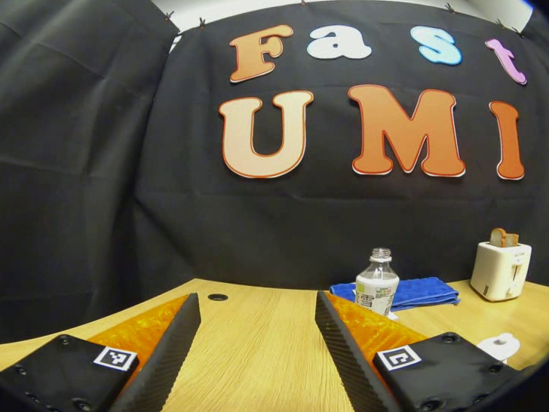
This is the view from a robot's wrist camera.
- the surface at <397, 91> distance from viewpoint: 61.7cm.
- depth gap the surface at <175, 56> vs the surface at <350, 158>: 22.6cm.
- distance camera to the surface at <436, 206>: 59.2cm.
